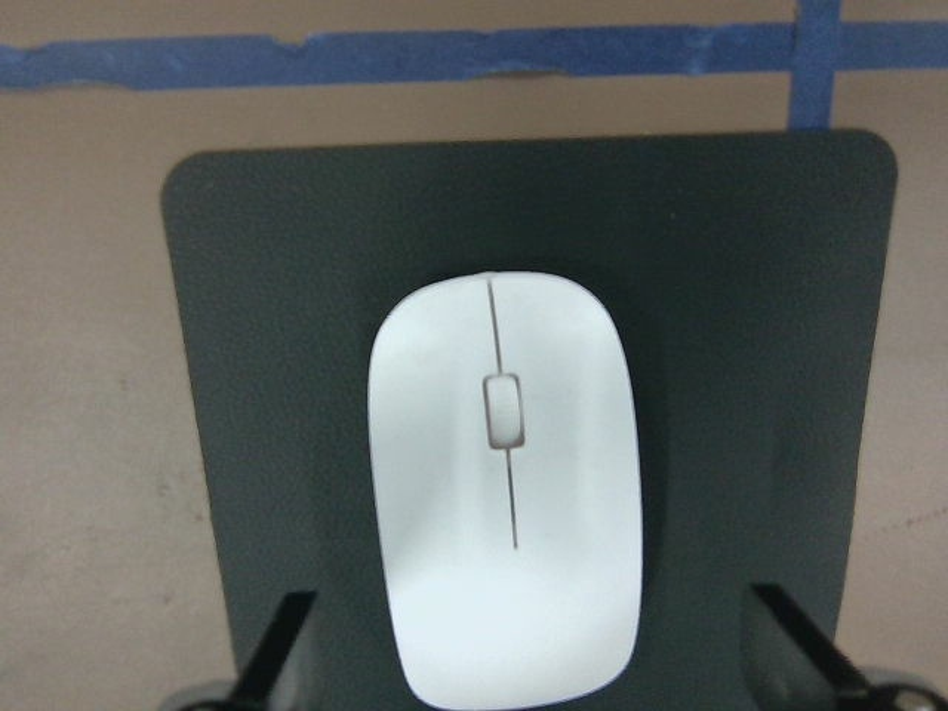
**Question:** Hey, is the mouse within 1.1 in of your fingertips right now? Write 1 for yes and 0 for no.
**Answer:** 0

